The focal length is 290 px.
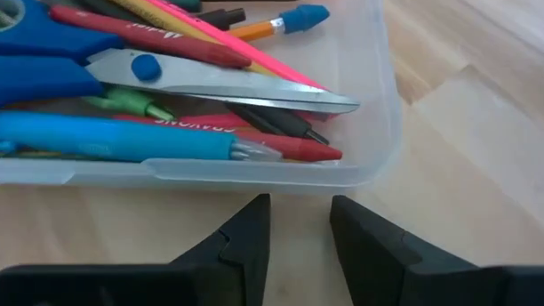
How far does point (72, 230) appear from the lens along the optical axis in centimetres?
10.8

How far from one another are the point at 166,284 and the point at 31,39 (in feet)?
0.33

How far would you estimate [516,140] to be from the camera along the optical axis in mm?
123

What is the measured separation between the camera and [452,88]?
5.33 inches

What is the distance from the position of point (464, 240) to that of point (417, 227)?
0.02 meters

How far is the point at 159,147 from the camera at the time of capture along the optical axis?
0.293ft

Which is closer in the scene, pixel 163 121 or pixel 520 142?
pixel 163 121

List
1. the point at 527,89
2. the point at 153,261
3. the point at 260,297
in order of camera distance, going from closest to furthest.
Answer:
the point at 260,297
the point at 153,261
the point at 527,89

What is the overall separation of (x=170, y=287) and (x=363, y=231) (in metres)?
0.06

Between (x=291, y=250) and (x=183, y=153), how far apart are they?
50 millimetres

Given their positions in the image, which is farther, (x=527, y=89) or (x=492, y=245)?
(x=527, y=89)

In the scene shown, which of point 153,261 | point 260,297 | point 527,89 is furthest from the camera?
point 527,89

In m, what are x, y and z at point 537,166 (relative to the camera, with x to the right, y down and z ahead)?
(0.110, 0.006, 0.117)

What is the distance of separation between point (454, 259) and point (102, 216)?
0.11 metres

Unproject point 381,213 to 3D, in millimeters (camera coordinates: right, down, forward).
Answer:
(42, 23, 109)

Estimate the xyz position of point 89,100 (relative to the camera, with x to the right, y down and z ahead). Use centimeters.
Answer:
(-6.2, -1.8, 9.8)

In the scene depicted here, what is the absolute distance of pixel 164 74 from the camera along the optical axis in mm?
97

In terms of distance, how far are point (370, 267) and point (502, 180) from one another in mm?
82

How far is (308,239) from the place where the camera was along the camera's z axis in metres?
0.10

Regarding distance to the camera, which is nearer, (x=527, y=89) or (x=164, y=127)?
(x=164, y=127)

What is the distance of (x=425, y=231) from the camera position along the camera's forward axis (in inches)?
4.21

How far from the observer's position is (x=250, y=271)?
6.5cm

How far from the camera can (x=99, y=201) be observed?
0.365 feet
